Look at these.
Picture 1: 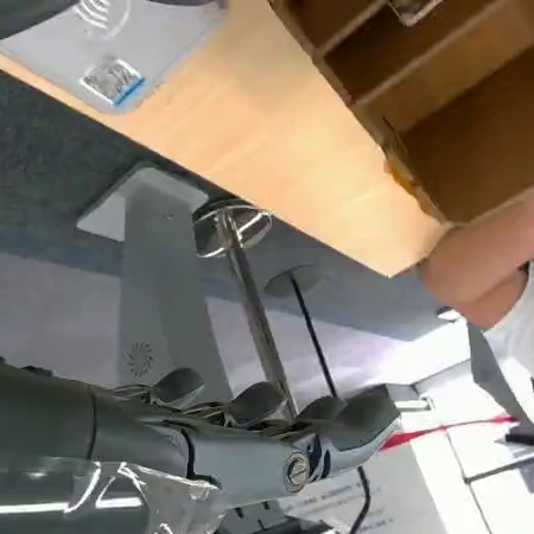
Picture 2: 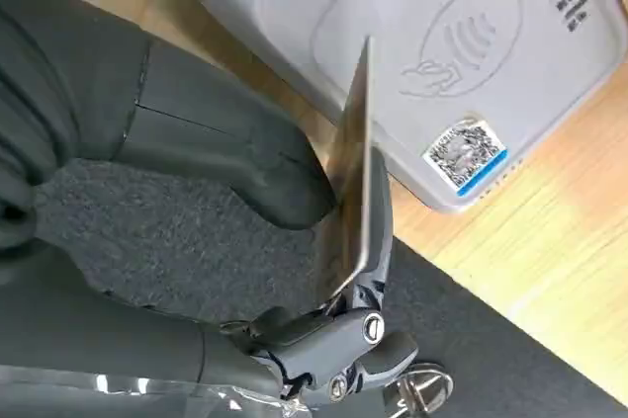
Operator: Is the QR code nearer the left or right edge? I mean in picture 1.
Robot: Left.
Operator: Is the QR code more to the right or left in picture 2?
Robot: Right.
